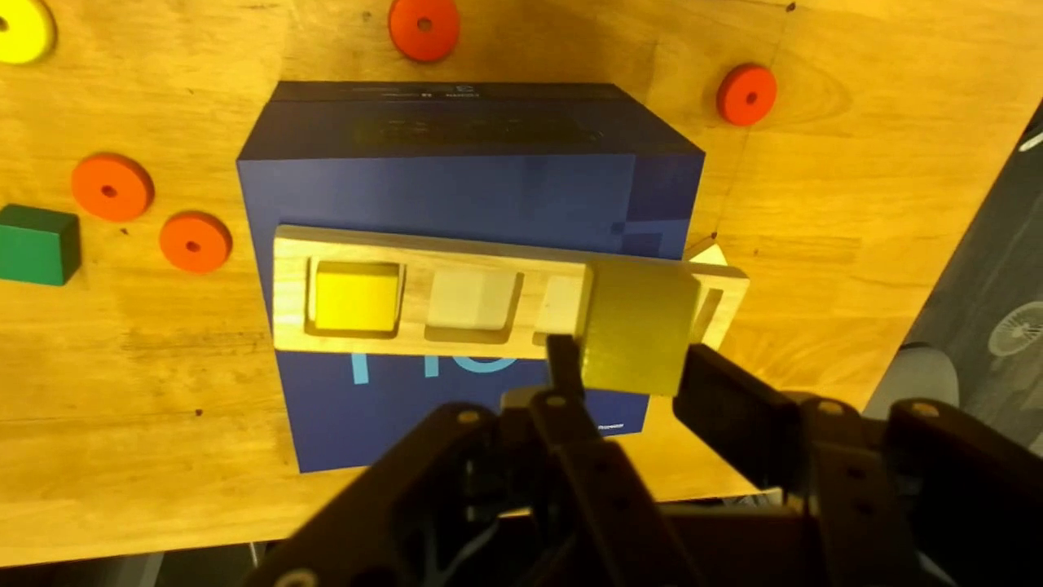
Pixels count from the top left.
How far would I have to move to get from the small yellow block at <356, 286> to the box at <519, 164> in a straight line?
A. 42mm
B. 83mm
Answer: B
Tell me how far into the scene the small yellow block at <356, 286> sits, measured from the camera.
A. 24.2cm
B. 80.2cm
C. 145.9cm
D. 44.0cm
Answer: A
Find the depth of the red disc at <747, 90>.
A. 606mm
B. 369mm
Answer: B
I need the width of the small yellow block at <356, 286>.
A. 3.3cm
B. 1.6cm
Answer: A
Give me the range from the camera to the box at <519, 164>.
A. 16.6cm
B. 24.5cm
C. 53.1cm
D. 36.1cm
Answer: B
